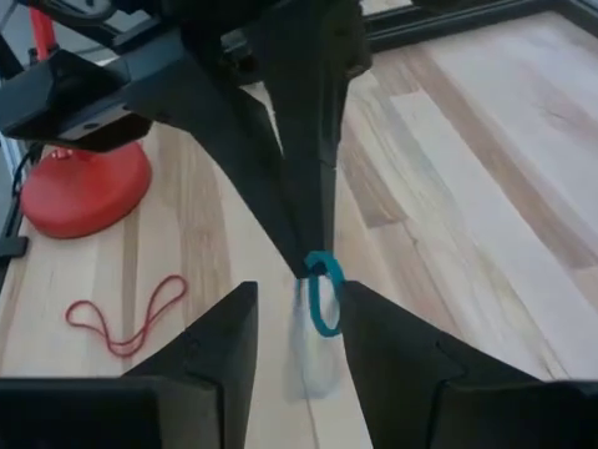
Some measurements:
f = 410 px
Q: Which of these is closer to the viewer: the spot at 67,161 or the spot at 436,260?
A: the spot at 436,260
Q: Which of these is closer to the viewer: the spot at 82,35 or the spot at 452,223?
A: the spot at 452,223
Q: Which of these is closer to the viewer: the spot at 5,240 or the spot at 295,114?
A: the spot at 295,114
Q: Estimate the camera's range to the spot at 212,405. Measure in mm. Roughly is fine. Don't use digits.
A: fifty-three millimetres
